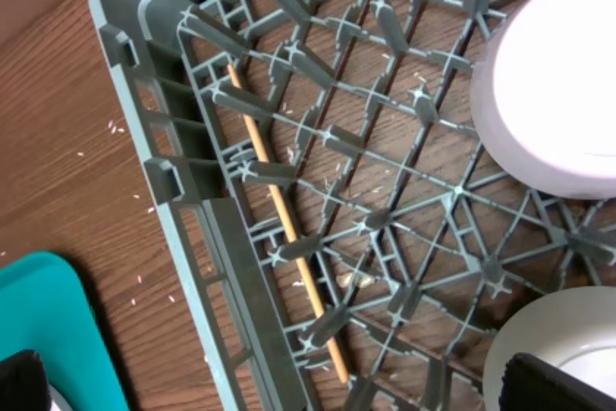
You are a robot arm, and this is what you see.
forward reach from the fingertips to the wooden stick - 20.3 centimeters
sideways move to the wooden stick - right 2.5 centimeters
